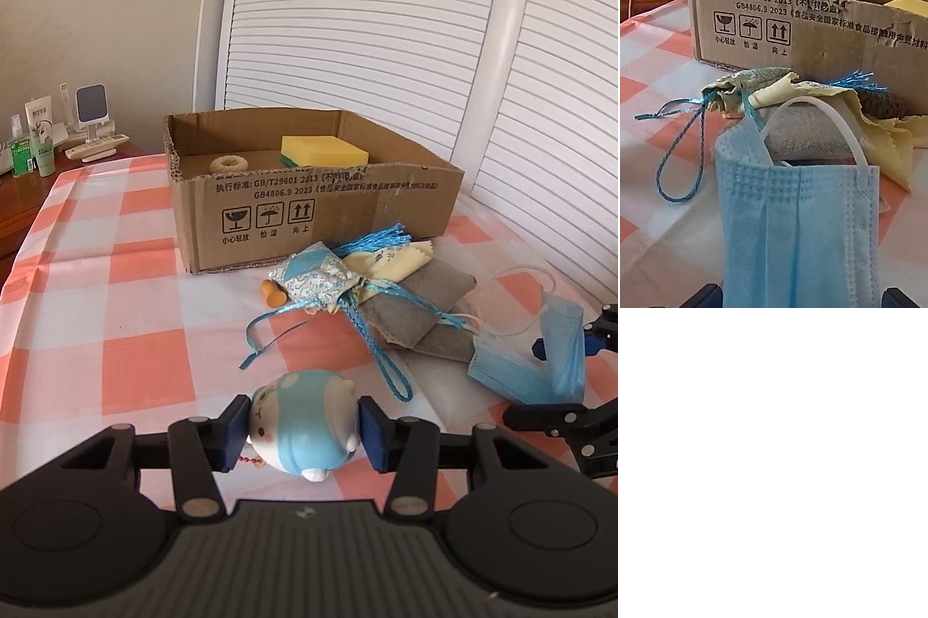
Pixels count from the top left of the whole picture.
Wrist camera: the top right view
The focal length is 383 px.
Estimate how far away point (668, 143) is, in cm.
23.7
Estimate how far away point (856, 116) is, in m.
0.214
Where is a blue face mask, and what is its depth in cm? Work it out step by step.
Position in the image: (801, 264)
Endpoints: (725, 251), (877, 243)
Size in the image = sqrt((877 - 725)^2 + (251 - 243)^2) = 152 px
Physical size ≈ 5.2 cm
Distance from the camera = focal length * physical size / size in the image = 383 * 5.2 / 152 = 13.1 cm
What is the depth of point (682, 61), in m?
0.317
